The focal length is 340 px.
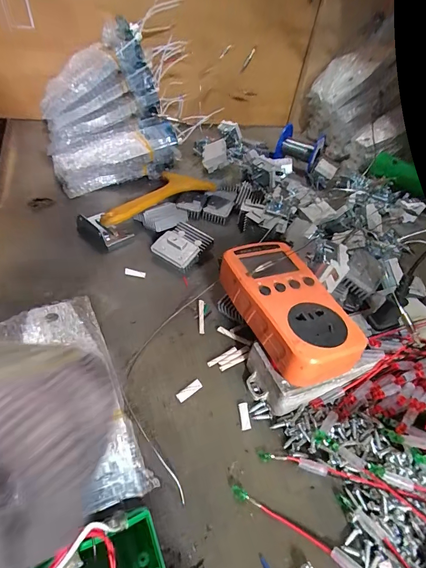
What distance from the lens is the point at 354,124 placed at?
625 mm

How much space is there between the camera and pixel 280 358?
0.235m

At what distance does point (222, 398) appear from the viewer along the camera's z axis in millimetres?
262

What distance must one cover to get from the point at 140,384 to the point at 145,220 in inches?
7.98

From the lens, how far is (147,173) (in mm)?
475

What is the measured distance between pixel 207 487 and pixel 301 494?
6.3 centimetres

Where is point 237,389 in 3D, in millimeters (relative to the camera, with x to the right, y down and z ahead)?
(19, 85, 269)

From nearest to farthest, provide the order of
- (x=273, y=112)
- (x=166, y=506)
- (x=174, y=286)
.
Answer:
(x=166, y=506)
(x=174, y=286)
(x=273, y=112)

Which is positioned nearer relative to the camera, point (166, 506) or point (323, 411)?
point (166, 506)

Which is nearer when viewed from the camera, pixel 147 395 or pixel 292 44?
pixel 147 395

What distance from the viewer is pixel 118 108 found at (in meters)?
0.484

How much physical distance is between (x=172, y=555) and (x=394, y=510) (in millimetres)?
140

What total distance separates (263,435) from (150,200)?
11.35 inches

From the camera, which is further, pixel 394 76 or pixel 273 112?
pixel 273 112

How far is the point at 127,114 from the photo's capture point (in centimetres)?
49.3

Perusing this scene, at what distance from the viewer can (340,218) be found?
429 millimetres

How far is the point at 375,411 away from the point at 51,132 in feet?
1.691

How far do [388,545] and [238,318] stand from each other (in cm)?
18.4

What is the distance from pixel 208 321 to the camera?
1.045 feet

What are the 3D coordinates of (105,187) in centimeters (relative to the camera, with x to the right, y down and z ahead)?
(-14.5, -13.0, 45.5)

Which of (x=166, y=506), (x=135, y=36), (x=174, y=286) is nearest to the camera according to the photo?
(x=166, y=506)

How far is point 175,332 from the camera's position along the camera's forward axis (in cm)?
30.2

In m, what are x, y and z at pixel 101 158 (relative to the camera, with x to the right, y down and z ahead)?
(-0.142, -0.159, 0.428)
